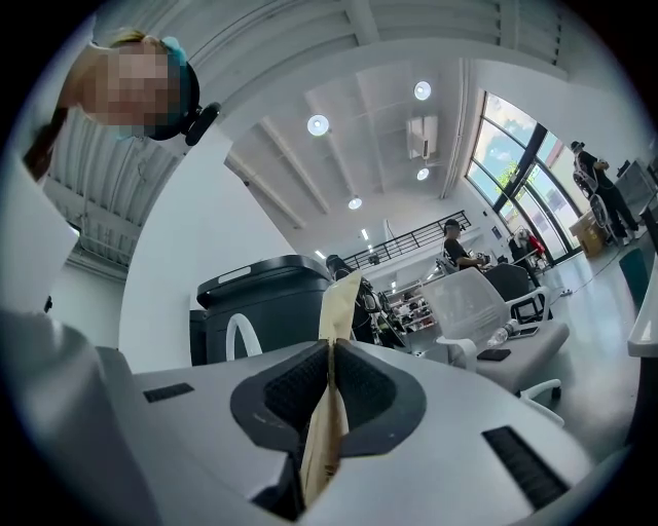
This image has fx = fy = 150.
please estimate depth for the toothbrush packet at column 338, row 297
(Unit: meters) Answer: 0.13
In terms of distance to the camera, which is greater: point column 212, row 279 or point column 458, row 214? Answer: point column 458, row 214
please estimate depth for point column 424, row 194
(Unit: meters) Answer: 5.33
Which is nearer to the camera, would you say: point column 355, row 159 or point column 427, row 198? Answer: point column 355, row 159
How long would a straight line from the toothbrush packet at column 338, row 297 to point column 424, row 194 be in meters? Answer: 6.97
